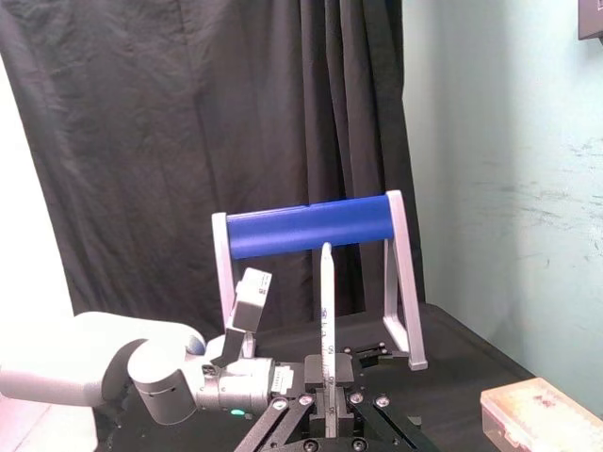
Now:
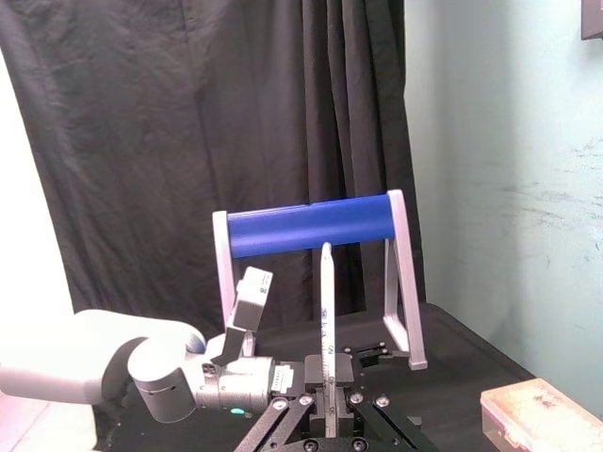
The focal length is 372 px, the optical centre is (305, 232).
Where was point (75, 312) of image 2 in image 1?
[75, 314]
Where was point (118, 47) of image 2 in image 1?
[116, 50]
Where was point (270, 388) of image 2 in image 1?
[270, 389]
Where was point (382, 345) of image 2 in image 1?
[381, 345]
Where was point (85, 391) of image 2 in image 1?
[85, 393]
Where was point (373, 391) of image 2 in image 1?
[373, 391]
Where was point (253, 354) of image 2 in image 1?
[253, 355]
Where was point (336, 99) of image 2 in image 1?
[335, 100]
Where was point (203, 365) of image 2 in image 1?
[203, 367]
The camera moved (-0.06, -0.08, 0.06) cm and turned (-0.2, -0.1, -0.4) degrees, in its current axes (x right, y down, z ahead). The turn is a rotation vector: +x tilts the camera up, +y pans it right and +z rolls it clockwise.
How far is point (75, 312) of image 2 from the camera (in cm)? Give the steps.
In image 1: (75, 314)
Lens distortion: small
Without the rotation = (75, 314) rotated by (0.2, 0.1, 0.4) degrees = (76, 311)
Parallax in x = 76 - 75 = 1 px, too small to triangulate
Depth ≈ 140.2 cm
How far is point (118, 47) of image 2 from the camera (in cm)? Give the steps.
In image 1: (116, 50)
Lens distortion: small
Without the rotation = (116, 50) rotated by (0.2, 0.1, 0.4) degrees = (118, 47)
Parallax in x = 118 - 118 = 0 px, too small to triangulate
Depth ≈ 122.6 cm
